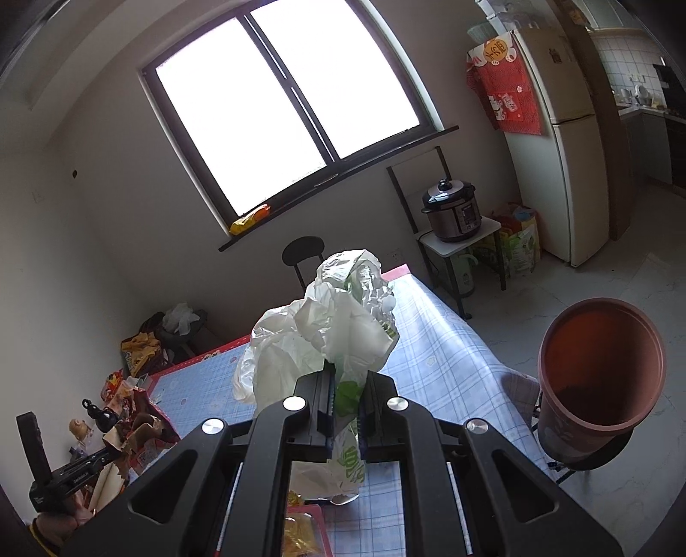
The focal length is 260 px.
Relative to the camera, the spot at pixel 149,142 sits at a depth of 3.5 feet.
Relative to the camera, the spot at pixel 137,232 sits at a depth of 4.1 feet.
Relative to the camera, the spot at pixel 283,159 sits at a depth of 4.6 feet.
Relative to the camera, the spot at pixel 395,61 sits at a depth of 3.9 feet.
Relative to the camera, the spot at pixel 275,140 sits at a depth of 4.4 feet.
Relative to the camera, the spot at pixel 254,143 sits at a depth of 4.3 feet.
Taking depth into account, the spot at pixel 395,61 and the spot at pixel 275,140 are 3.0 feet apart.
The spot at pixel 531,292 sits 4.0 feet from the camera.
